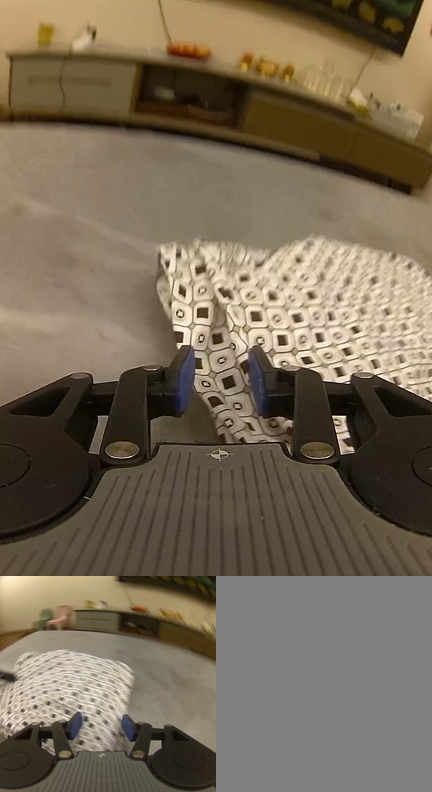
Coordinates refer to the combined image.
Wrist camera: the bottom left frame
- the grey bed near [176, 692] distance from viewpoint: 0.23 m
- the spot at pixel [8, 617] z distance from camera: 2.35 m
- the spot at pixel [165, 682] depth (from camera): 0.25 m
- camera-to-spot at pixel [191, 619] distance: 1.20 m
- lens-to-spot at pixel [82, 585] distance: 1.51 m
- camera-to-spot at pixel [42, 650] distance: 0.37 m
